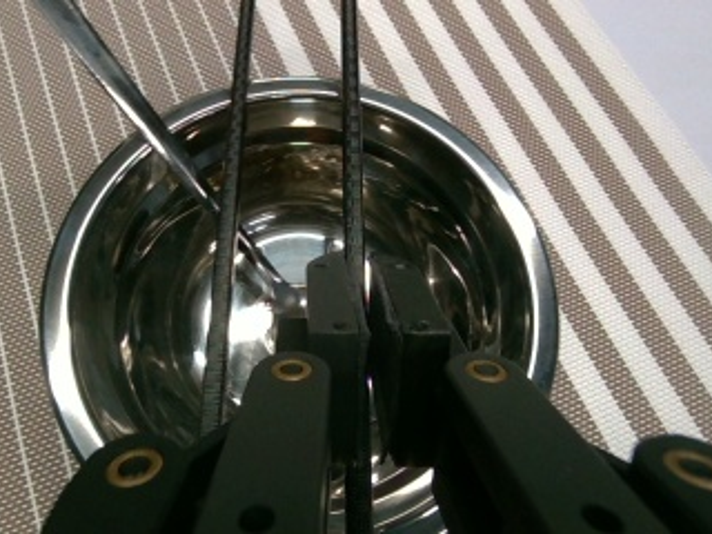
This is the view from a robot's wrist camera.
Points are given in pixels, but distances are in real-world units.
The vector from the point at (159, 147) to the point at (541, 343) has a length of 4.7 inches.
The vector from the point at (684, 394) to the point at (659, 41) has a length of 6.6 inches.
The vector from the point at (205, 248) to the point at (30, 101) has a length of 4.5 inches.
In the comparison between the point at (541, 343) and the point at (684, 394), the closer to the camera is the point at (541, 343).
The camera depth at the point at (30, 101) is 7.7 inches.
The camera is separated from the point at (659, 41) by 9.6 inches.
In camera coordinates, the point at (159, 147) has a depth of 5.4 inches.
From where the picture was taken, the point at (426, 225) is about 6.6 inches away.
